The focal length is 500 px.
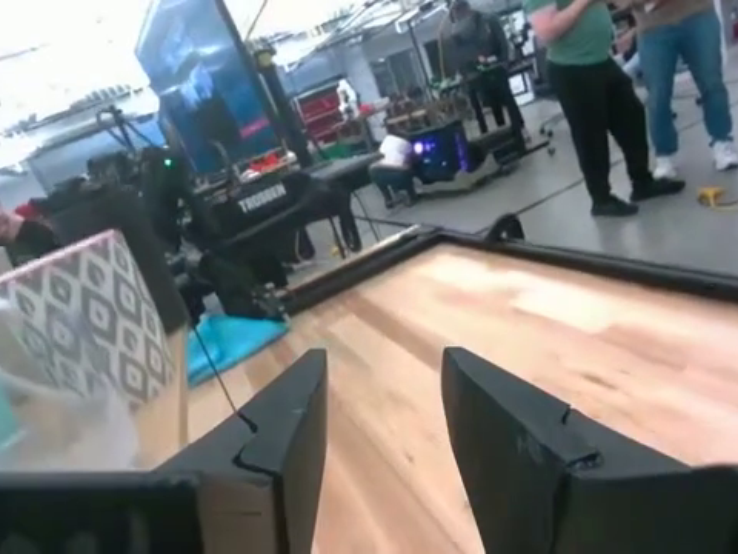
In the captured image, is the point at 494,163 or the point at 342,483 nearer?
the point at 342,483

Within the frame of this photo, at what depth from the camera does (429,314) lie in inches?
25.39

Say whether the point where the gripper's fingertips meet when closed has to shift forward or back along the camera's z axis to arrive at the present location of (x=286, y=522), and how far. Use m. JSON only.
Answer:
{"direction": "back", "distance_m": 0.047}

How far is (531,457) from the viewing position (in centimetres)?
6.9

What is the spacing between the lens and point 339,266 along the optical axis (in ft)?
3.073

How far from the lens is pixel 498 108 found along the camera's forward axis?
519.2 centimetres

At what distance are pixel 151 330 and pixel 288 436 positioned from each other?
294 mm

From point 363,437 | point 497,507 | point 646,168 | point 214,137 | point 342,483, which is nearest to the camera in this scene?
point 497,507

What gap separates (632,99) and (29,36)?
449.9 cm

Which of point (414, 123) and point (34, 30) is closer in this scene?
point (34, 30)

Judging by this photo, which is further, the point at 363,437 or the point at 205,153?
the point at 205,153

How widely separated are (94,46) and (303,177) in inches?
169.06

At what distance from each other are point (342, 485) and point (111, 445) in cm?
19.4

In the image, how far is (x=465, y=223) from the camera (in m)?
4.062

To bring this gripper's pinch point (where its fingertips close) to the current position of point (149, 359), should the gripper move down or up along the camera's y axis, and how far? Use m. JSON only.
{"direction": "down", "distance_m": 0.035}

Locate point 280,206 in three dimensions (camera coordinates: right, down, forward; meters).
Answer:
(-0.152, -0.119, 0.846)

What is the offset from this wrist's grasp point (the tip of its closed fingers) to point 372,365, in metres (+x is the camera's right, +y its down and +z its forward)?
(0.000, 0.082, 0.461)

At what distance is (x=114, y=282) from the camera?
304 mm

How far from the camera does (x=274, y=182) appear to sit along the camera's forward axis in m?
0.842

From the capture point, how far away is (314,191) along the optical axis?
0.870 m

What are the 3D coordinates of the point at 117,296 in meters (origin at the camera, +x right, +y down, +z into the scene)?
(-0.160, 0.012, 0.306)

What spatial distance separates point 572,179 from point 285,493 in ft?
14.648

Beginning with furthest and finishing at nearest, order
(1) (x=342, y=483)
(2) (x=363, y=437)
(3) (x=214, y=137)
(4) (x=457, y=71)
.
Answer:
(4) (x=457, y=71)
(3) (x=214, y=137)
(2) (x=363, y=437)
(1) (x=342, y=483)

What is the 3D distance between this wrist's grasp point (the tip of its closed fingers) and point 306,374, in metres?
0.025

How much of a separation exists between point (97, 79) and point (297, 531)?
5010mm

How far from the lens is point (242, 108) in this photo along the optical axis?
1.080 m

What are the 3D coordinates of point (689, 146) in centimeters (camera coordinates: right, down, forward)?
(234.8, -95.5, 380.7)
